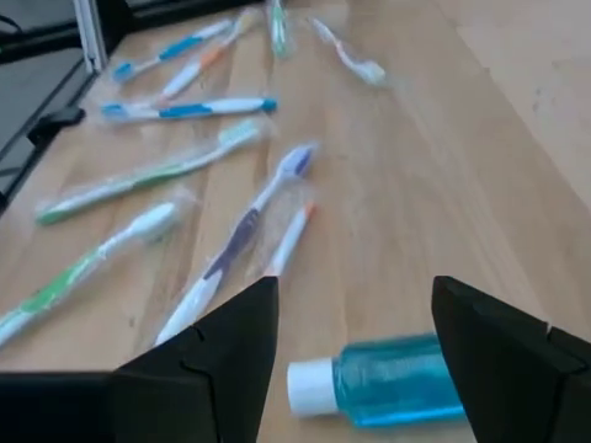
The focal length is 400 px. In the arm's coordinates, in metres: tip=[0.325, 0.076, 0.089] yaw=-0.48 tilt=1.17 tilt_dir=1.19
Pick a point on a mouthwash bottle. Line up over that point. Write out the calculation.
Mouthwash bottle: at (382, 383)
Where the gripper would land: (386, 398)
Offset right in the image ≈ -0.001 m
Offset up in the image ≈ 0.005 m
Image right, in the arm's axes = (cos(yaw), sin(yaw)) = (cos(-0.48), sin(-0.48)) = (0.887, -0.462)
Image up, in the arm's axes = (-sin(yaw), cos(yaw)) = (0.462, 0.887)
Move = offset right * image right + offset up * image up = -0.001 * (0.887, -0.462) + 0.005 * (0.462, 0.887) = (0.001, 0.005) m
Target = tip + move = (0.325, 0.076) + (0.001, 0.005) = (0.326, 0.081) m
Distance to move = sqrt(0.001^2 + 0.005^2) = 0.005 m
Lined up to begin with (within 0.02 m)? 0.005 < 0.02, so yes
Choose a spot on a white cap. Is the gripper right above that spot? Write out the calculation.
White cap: at (310, 382)
Where the gripper would land: (386, 398)
Offset right in the image ≈ -0.030 m
Offset up in the image ≈ 0.008 m
Image right, in the arm's axes = (cos(yaw), sin(yaw)) = (cos(-0.48), sin(-0.48)) = (0.887, -0.462)
Image up, in the arm's axes = (-sin(yaw), cos(yaw)) = (0.462, 0.887)
Move = offset right * image right + offset up * image up = -0.030 * (0.887, -0.462) + 0.008 * (0.462, 0.887) = (-0.023, 0.021) m
Target = tip + move = (0.325, 0.076) + (-0.023, 0.021) = (0.302, 0.097) m
Distance to move = sqrt((-0.023)^2 + 0.021^2) = 0.031 m
Lined up (within 0.02 m)? 0.031 >= 0.02, so no
